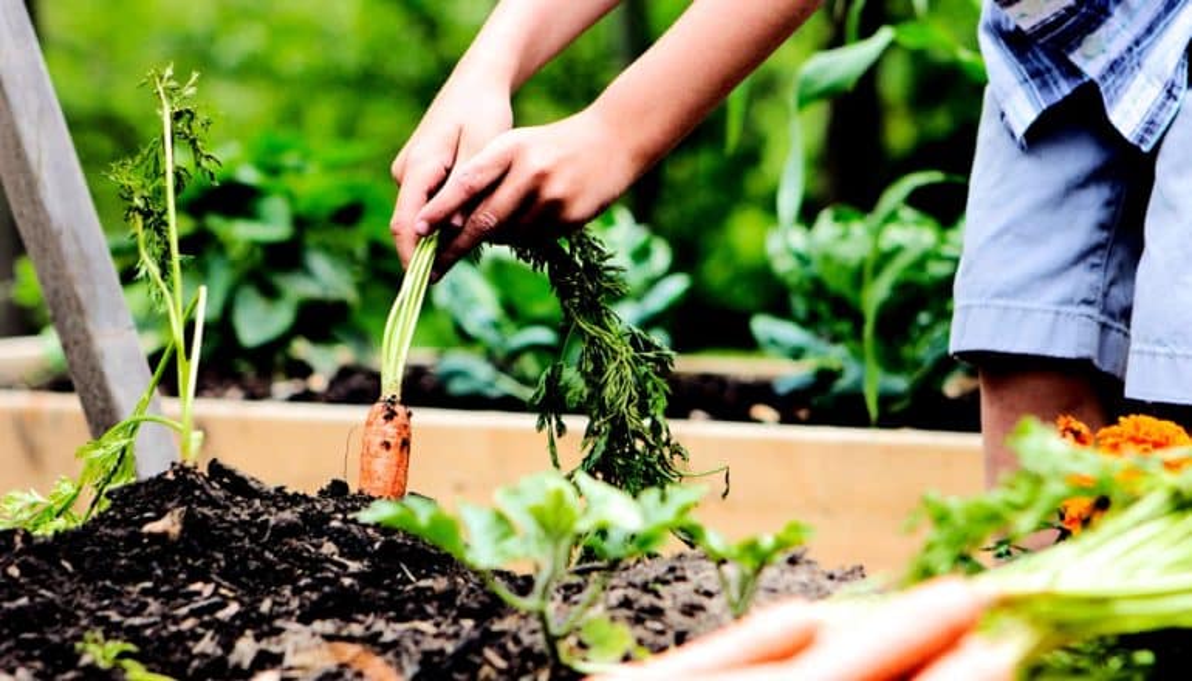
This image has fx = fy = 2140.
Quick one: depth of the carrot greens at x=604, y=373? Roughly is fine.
111cm

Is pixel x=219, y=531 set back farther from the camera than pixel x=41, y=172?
nope

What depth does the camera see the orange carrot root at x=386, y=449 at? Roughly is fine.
108cm

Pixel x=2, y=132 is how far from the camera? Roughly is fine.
119cm

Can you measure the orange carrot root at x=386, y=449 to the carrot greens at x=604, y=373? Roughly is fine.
12cm

